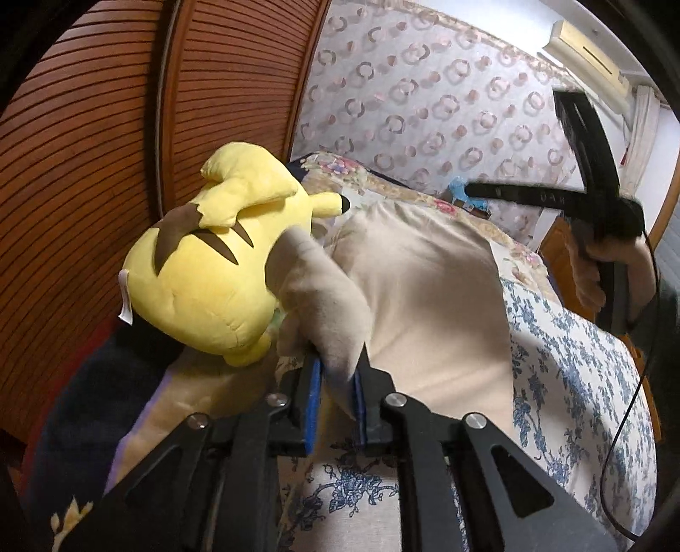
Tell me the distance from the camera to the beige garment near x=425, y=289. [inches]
7.3 inches.
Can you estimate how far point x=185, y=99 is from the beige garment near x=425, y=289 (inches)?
23.9 inches.
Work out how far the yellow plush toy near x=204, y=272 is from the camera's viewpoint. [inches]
11.2 inches.
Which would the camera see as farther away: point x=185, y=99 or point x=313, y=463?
Point x=185, y=99.
